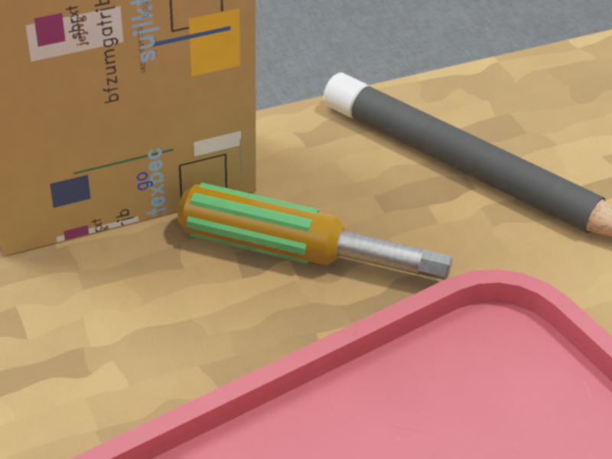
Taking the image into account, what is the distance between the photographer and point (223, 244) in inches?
18.53

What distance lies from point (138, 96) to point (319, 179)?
0.286 ft

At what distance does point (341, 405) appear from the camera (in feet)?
1.359

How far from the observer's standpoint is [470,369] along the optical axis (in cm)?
42.6

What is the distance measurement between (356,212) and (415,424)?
0.102 m

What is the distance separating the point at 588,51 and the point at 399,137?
0.354ft

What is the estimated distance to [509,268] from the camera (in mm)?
465

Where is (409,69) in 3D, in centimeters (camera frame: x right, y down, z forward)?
(14.6, -22.6, 187.1)

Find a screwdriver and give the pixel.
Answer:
(294, 232)

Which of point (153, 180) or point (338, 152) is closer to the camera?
point (153, 180)

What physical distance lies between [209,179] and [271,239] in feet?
0.126

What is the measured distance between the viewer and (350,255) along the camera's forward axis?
45.5cm

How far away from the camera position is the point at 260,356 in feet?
1.418

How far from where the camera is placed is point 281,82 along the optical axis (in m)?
1.841

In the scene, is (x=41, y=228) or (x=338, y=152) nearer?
(x=41, y=228)

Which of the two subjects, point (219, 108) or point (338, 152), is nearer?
point (219, 108)

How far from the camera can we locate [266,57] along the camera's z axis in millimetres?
1883

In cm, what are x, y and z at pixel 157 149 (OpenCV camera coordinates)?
(-5.1, -2.8, 45.9)
